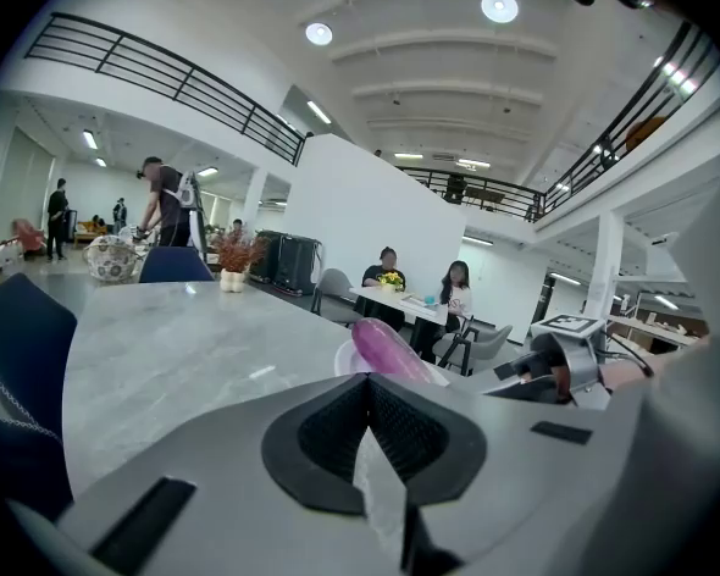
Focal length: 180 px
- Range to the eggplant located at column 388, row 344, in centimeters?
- 19.6 cm
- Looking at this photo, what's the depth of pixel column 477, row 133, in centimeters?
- 419.1 cm
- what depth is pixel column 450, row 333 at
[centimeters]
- 177.4 cm
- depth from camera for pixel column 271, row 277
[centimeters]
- 326.3 cm
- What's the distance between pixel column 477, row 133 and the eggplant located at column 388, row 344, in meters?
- 7.401 m
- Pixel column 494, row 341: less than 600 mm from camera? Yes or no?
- No
